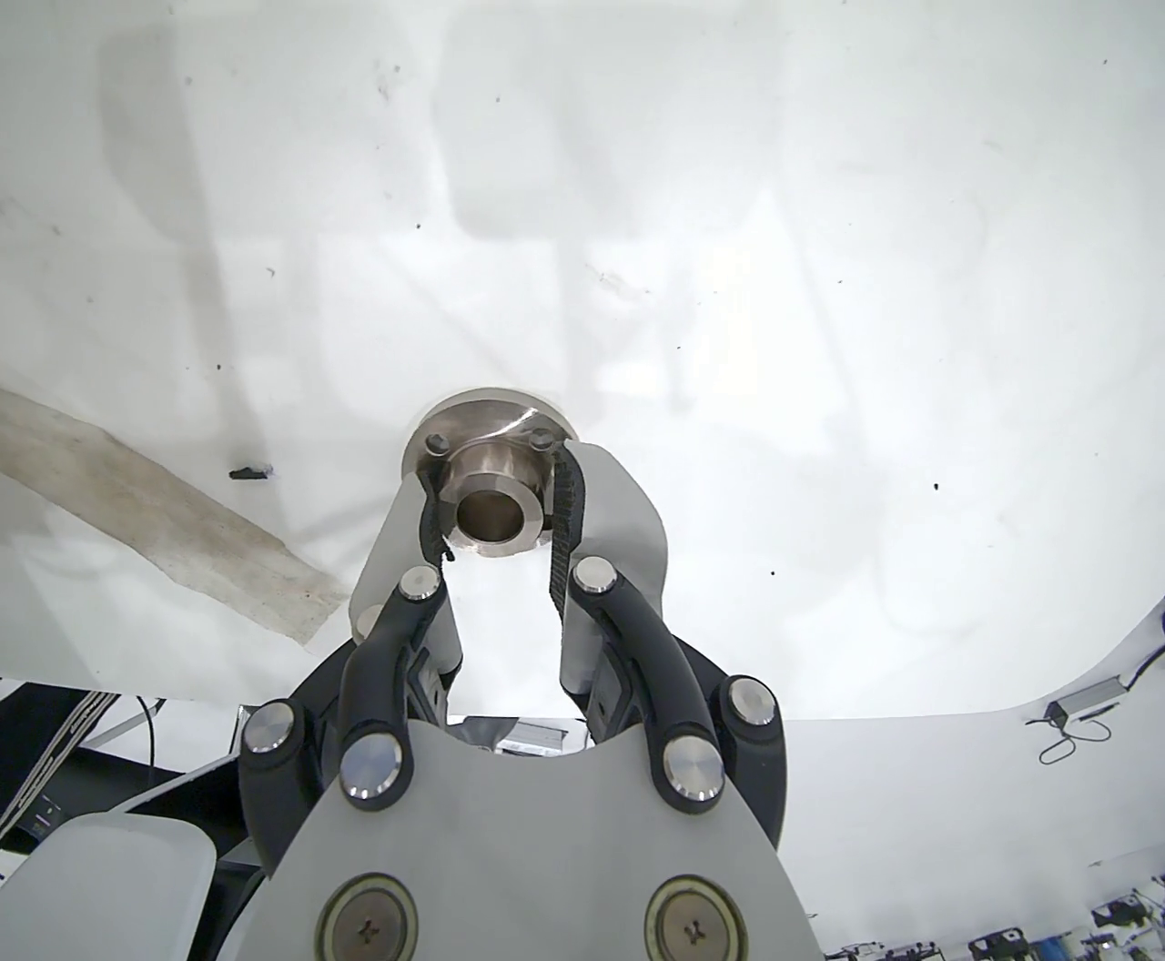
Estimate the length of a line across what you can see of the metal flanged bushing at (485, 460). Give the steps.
Actual span: about 4.3 cm
Opposite edges: (462, 547), (504, 390)
Span in the image = sqrt((504 - 462)^2 + (547 - 390)^2) = 163 px
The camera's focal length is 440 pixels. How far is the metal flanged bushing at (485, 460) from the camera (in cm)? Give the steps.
Depth = focal length * actual span / span in the image = 440 * 4.3 / 163 = 11.6 cm
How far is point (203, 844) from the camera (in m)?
0.304
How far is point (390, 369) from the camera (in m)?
0.123
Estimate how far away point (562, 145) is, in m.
0.094
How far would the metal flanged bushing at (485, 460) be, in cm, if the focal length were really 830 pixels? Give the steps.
Depth = focal length * actual span / span in the image = 830 * 4.3 / 163 = 21.9 cm
